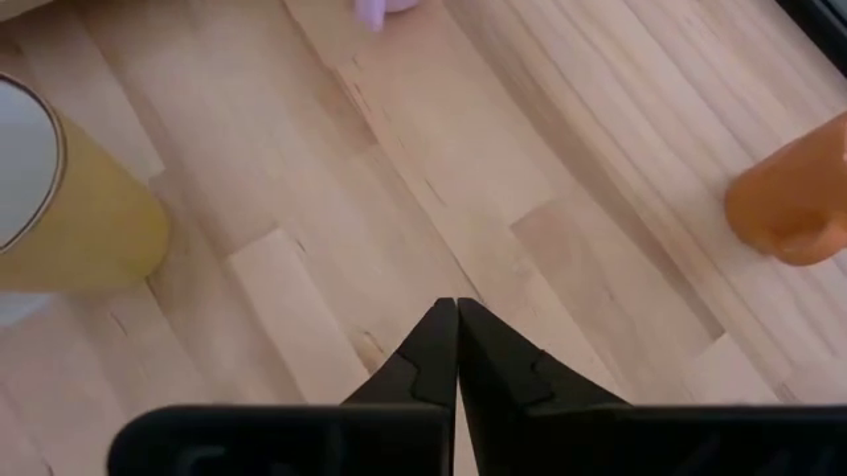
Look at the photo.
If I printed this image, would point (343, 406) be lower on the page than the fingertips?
Yep.
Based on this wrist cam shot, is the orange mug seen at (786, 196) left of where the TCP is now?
Nope.
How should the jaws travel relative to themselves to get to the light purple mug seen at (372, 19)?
The light purple mug seen at (372, 19) is 4.8 centimetres left, 10.2 centimetres up and 28.1 centimetres forward.
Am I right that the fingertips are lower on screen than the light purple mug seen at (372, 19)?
Yep.
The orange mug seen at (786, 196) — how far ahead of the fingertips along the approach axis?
About 17.9 centimetres along the axis.
